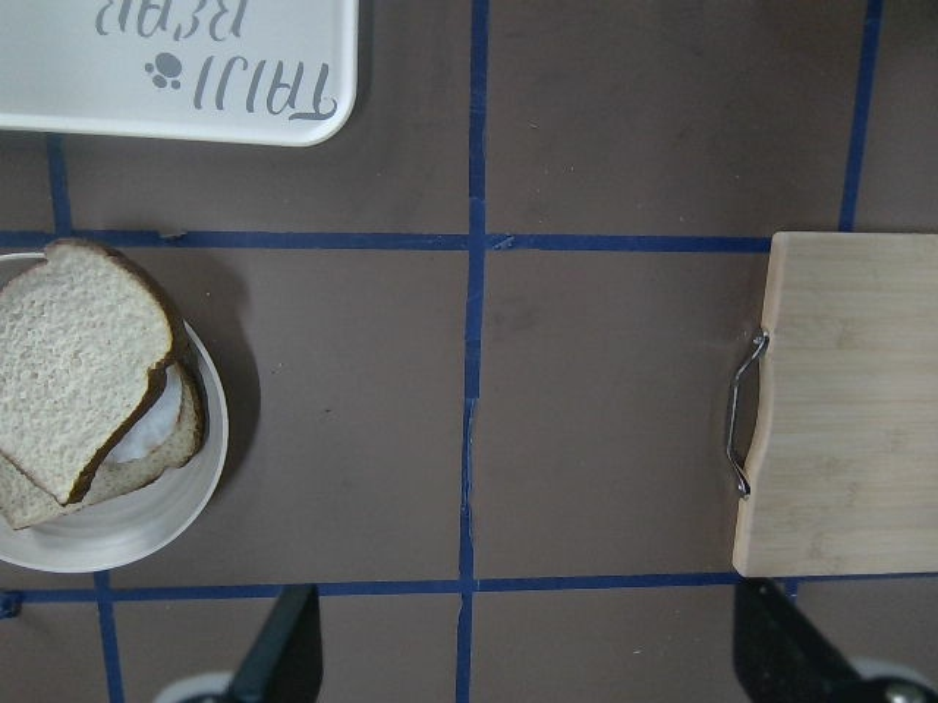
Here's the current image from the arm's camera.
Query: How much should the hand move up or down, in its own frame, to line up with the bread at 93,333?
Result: 1.7 inches up
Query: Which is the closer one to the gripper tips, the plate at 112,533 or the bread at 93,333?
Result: The bread
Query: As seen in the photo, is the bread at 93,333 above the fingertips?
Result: Yes
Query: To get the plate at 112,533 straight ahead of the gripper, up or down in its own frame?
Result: Down
